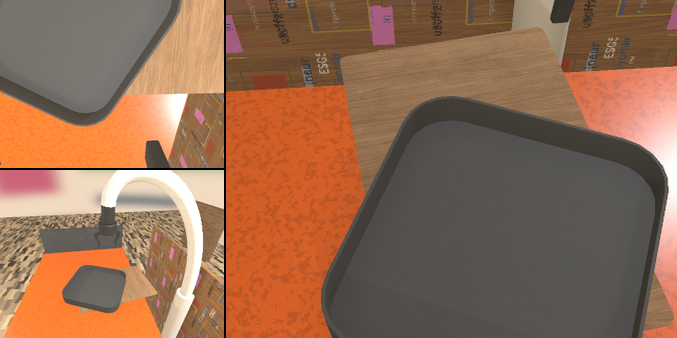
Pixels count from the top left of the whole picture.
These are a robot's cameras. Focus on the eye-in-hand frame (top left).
> Under 190 millimetres from the camera, the tray near (78, 52)? Answer in JSON.
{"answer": false}
> Tell me the distance from the viewpoint to point (114, 2). Use mm. Answer in JSON.
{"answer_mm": 353}
> What's the depth of point (105, 23) in this frame (mm)? Answer in JSON.
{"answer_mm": 366}
> Point (147, 24) is how far from the camera (mm)? Answer in JSON.
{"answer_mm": 369}
> As seen in the photo, which lies farther from the camera: point (177, 108) or point (120, 13)? Answer in JSON.
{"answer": "point (177, 108)"}
> Say the depth of point (132, 5). Use mm. Answer in JSON.
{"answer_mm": 355}
> Say the depth of point (141, 18). Use mm. Answer in JSON.
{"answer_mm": 365}
